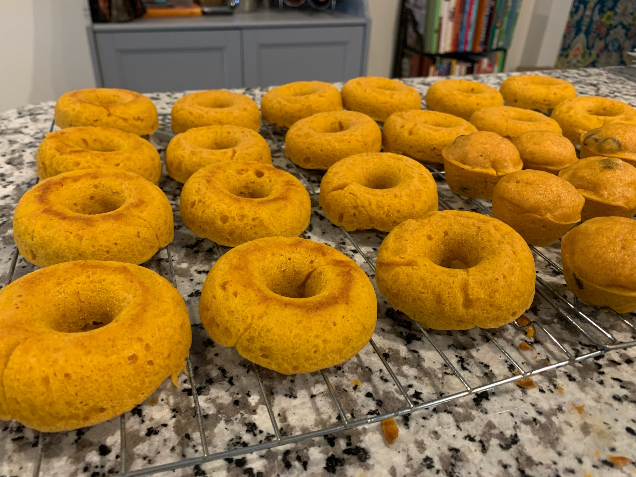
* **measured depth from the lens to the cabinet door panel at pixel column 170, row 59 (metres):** 1.690
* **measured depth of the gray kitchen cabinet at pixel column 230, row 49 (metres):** 1.736
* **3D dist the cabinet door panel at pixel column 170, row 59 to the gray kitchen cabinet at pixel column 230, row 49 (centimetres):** 17.5
